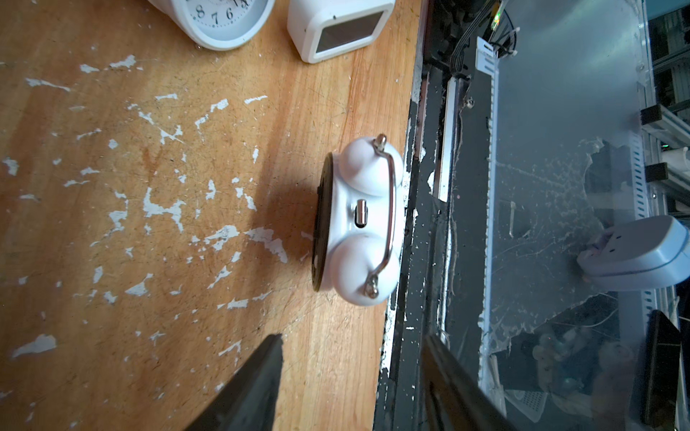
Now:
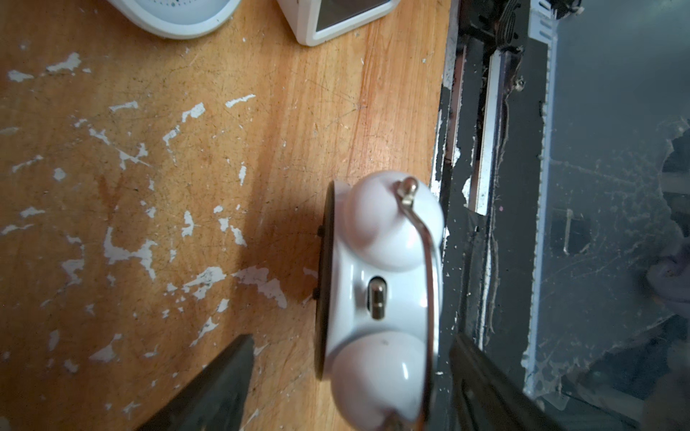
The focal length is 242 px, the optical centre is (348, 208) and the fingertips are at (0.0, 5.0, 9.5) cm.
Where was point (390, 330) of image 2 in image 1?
[369, 233]
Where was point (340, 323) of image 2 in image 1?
[336, 230]
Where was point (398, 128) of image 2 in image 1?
[377, 129]
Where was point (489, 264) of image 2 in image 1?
[450, 241]
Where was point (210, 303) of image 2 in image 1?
[226, 254]
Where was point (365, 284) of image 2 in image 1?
[353, 205]
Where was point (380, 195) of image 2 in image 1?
[363, 146]
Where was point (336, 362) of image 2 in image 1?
[334, 255]
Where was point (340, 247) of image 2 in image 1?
[337, 182]
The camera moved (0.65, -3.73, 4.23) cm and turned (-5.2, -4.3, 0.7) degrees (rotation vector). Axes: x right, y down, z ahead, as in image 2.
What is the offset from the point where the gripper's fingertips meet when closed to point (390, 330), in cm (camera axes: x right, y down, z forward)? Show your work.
Same point in image 1: (369, 233)
Lens distortion: small
Corrected for the turn = (369, 233) rotated by (5.2, 4.3, -0.7) degrees = (387, 211)
Parallax in y = 211 - 330 = -119 px
Pixels from centre = 211 - 208 = 3 px
Depth = (focal length × move down - pixels from centre × move ahead) / parallax = (242 × (-3.73) - 3 × 4.23) / (-119) = (-902.66 - 12.69) / (-119) = -915.35 / (-119) = 7.7 cm
Right of the camera ≈ 1.3 cm
Down from the camera ≈ 3.6 cm
From the fingertips = (right, down, depth) - fingertips = (1.3, 3.6, 7.7) - (0.0, 5.0, 9.5) = (1.3, -1.4, -1.8) cm
Between the fingers? no
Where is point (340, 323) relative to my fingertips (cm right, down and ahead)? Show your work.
Same point in image 1: (336, 230)
Lens distortion: small
Corrected for the turn = (336, 230) rotated by (5.2, 4.3, -0.7) degrees = (354, 208)
Parallax in y = 208 - 323 = -115 px
Pixels from centre = 208 - 208 = 0 px
Depth = (focal length × move down - pixels from centre × move ahead) / parallax = (242 × (-3.73) - 0 × 4.23) / (-115) = (-902.66 - 0) / (-115) = -902.66 / (-115) = 7.8 cm
Right of the camera ≈ -0.3 cm
Down from the camera ≈ 3.5 cm
From the fingertips = (right, down, depth) - fingertips = (-0.3, 3.5, 7.8) - (0.0, 5.0, 9.5) = (-0.3, -1.5, -1.7) cm
Between the fingers? no
